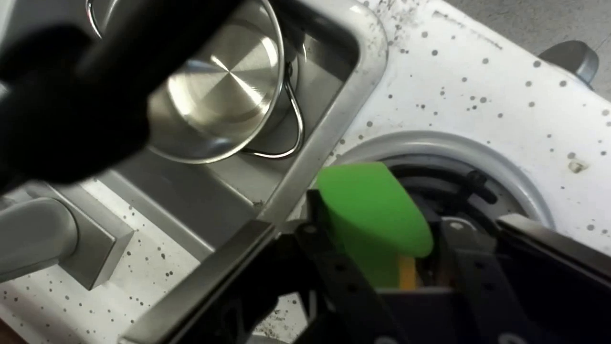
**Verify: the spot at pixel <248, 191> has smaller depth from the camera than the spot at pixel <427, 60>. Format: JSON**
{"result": false}

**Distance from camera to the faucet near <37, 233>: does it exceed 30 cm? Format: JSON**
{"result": false}

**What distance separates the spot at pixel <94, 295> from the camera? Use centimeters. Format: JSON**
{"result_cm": 27.4}

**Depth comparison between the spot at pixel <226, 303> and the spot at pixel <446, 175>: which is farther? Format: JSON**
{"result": "spot at pixel <446, 175>"}

